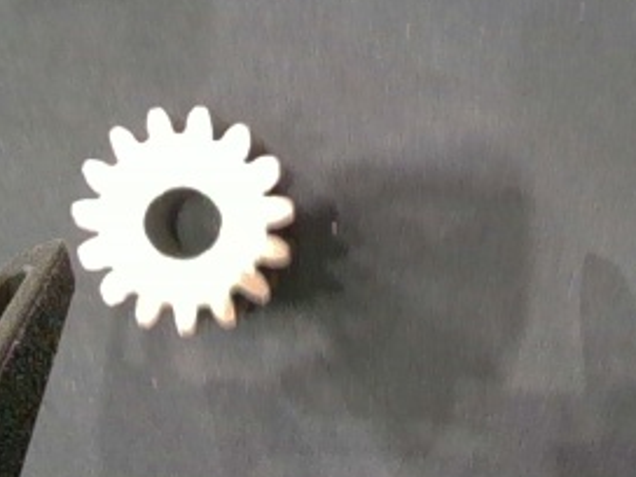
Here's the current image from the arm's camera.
Operator: depth from camera for point (239, 164)
(in cm) Answer in a sentence.
Robot: From where the picture was taken, point (239, 164) is about 14.3 centimetres away.
Operator: Give the depth of point (361, 330) relative to the camera. (in cm) Answer in a sentence.
Robot: Relative to the camera, point (361, 330) sits at a depth of 16.7 centimetres.
Operator: Does point (398, 300) lie beyond 40 centimetres of the camera? Yes or no?
Robot: no
Operator: Please tell me the depth of point (408, 279) as seen from the camera. (in cm) Tell me briefly.
Robot: The camera's distance to point (408, 279) comes out to 16.7 centimetres.
